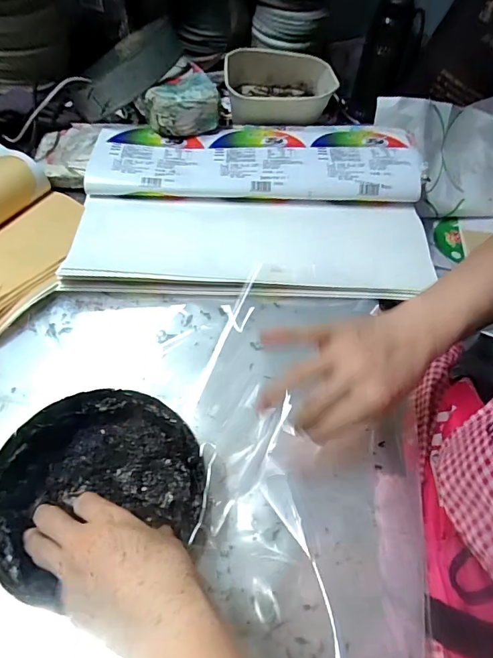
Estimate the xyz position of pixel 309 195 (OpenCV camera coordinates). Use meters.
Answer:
(0.092, -0.194, 0.625)

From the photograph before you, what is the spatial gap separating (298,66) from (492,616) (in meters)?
0.753

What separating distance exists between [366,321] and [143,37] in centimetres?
65.1

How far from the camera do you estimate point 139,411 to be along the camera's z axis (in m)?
0.413

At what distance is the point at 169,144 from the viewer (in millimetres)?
669

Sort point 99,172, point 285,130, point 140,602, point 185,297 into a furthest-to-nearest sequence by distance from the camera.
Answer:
1. point 285,130
2. point 99,172
3. point 185,297
4. point 140,602

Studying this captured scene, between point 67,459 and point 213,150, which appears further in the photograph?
point 213,150

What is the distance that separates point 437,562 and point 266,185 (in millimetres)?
499

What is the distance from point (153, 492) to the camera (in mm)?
394

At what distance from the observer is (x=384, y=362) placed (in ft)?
1.101

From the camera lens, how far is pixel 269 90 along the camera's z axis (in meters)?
0.735

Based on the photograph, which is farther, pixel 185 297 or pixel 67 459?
pixel 185 297

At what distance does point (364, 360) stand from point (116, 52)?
72.6cm

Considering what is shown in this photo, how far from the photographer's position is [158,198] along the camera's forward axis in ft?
2.055

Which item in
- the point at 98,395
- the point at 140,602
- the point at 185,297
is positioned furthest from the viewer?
the point at 185,297

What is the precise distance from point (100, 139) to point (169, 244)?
204 millimetres

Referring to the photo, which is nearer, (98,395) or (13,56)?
(98,395)

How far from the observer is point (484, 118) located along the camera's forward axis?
0.759 m

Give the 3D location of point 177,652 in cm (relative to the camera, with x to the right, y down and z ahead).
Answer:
(-3.7, 17.6, 23.4)

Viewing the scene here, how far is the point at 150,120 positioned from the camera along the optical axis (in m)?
0.664

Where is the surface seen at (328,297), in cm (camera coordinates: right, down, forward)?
(10.3, -3.9, 54.1)

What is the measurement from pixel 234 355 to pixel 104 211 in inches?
11.92

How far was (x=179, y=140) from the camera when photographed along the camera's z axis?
2.195 ft
